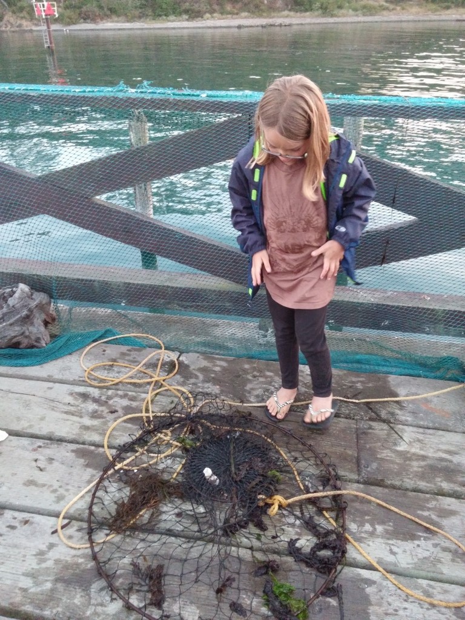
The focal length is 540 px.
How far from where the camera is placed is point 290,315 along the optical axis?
278 centimetres

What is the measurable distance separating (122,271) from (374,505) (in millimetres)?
2428

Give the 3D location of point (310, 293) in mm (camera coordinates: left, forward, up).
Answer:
(-376, 2586, 77)

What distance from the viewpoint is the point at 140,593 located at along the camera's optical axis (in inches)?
78.0

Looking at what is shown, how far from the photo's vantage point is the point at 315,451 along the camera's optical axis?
256cm

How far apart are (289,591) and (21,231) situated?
711 centimetres

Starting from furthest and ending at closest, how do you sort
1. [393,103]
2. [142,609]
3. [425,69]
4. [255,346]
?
[425,69], [255,346], [393,103], [142,609]

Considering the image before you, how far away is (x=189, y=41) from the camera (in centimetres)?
4356

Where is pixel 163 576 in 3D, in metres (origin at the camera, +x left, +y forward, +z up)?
(0.26, 2.02, -1.00)

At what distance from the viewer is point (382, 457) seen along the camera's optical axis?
8.66 feet

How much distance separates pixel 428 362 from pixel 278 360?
953mm

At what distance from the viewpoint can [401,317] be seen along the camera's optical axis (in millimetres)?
3607

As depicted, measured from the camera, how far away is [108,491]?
7.92 feet

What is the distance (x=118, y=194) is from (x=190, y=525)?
4.69m

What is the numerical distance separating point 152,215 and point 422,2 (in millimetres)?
72449

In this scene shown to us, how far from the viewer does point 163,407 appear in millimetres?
3029

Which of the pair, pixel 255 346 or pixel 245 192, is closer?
pixel 245 192

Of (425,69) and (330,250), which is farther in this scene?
(425,69)

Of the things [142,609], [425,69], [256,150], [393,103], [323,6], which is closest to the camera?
[142,609]

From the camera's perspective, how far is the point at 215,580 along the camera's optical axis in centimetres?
202

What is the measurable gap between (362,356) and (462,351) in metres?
0.68

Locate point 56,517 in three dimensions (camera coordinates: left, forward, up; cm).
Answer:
(75, 230, -88)

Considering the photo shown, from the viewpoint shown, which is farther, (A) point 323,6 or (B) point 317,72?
(A) point 323,6
